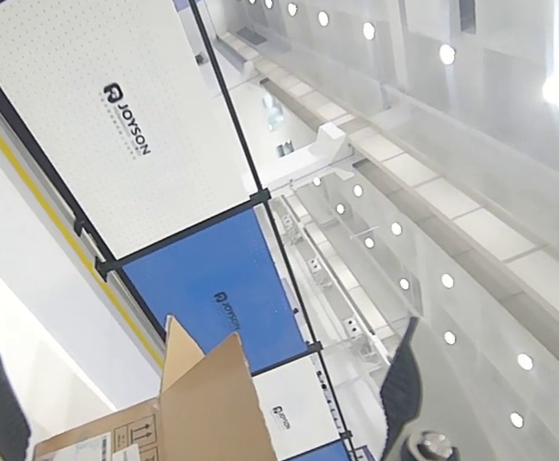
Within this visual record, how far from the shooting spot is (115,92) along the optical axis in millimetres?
2237

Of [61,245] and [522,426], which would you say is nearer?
[61,245]

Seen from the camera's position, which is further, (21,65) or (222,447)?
(21,65)

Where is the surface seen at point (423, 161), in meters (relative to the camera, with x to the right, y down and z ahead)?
(3.332, -1.588, 11.487)

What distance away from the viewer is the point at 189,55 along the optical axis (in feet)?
7.450

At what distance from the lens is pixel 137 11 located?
83.08 inches

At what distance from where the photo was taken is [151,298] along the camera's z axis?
2882 mm

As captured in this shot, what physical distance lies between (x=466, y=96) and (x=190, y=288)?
8.934 metres

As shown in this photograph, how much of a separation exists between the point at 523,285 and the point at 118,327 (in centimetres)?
827.2

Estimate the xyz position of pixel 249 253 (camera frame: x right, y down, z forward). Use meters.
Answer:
(-0.189, 0.148, 2.920)

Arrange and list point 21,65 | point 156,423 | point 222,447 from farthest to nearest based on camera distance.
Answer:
point 21,65 → point 156,423 → point 222,447

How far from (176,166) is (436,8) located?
9.240m

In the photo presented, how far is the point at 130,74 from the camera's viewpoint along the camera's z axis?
2.222 meters

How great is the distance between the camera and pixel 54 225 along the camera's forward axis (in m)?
2.315

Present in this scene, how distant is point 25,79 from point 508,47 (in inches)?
352.28

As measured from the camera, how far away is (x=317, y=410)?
3.929m

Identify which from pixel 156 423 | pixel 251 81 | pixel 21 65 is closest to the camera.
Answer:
pixel 156 423

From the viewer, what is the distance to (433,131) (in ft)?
36.456

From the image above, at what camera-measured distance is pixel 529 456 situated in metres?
8.987

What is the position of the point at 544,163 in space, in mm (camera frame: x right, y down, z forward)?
(4751, -1164, 9022)

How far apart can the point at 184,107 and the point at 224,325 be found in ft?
5.147

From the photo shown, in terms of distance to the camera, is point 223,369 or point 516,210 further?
point 516,210

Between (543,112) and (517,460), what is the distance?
260.64 inches
